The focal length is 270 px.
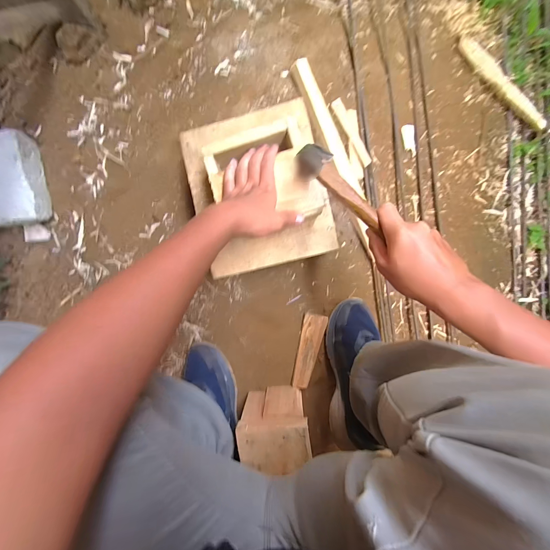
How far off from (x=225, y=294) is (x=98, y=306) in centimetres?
40.6

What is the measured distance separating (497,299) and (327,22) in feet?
2.35

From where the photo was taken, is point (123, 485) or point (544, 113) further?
point (544, 113)

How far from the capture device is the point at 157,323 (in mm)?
224

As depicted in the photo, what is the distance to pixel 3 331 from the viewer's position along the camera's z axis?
9.34 inches

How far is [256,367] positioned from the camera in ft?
1.89

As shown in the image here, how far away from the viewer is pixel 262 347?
57.9 centimetres

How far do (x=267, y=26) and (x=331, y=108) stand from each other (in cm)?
22.3

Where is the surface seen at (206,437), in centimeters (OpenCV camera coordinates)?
(-11.3, 26.7, 44.7)

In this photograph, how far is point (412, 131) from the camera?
0.64 m

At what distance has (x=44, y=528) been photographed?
0.13 meters

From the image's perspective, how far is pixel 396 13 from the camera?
2.237ft

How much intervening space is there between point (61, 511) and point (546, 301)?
2.963 feet

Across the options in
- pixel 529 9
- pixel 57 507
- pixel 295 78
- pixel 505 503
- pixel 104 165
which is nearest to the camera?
pixel 505 503

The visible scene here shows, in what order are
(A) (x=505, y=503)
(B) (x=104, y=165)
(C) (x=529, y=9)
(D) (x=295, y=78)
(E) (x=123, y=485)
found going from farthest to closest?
(C) (x=529, y=9) → (B) (x=104, y=165) → (D) (x=295, y=78) → (E) (x=123, y=485) → (A) (x=505, y=503)

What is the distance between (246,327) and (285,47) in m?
0.59

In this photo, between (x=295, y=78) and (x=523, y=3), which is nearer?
(x=295, y=78)

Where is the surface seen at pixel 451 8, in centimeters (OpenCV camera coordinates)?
(46.5, -70.2, 72.7)

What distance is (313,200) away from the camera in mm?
411

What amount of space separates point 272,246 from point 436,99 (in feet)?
1.88

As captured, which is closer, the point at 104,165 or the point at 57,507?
the point at 57,507

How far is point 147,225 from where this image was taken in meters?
0.62

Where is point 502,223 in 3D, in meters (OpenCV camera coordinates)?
(0.549, -0.124, 0.670)
